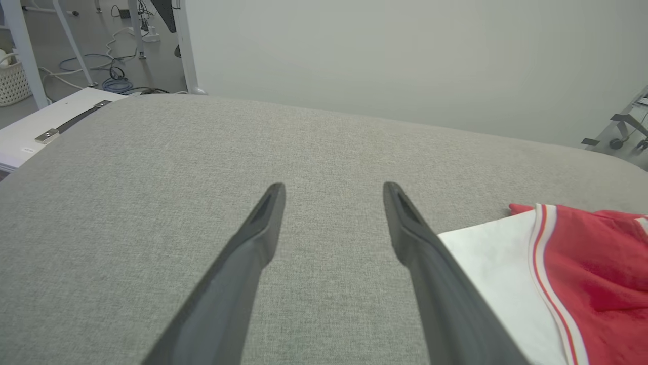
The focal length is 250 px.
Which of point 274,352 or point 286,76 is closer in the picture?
point 274,352

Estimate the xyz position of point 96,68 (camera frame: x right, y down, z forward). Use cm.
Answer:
(-106.3, -49.7, 111.2)

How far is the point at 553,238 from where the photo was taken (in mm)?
216

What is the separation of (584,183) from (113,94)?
108.3cm

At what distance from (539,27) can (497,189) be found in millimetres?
474

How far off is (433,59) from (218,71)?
516mm

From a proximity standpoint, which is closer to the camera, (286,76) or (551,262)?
(551,262)

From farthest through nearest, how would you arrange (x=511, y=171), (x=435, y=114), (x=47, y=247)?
1. (x=435, y=114)
2. (x=511, y=171)
3. (x=47, y=247)

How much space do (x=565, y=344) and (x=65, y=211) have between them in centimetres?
42.0

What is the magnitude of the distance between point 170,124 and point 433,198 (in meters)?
0.334

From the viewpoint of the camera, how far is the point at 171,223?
0.684 feet

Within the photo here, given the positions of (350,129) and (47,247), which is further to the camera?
(350,129)

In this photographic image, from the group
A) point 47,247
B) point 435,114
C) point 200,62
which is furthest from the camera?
point 435,114

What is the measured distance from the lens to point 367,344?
0.547 ft

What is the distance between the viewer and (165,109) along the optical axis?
1.131ft

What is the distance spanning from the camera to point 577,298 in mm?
198

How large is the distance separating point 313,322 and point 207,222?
0.119 m

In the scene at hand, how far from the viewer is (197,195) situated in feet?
0.762

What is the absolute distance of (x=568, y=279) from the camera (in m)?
0.206

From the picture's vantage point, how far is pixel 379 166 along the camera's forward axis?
30.4cm

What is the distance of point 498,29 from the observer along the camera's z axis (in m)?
0.523

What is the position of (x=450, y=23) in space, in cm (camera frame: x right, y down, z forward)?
(27.4, -32.4, 51.9)

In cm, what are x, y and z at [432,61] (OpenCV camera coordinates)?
(25.7, -26.6, 57.2)
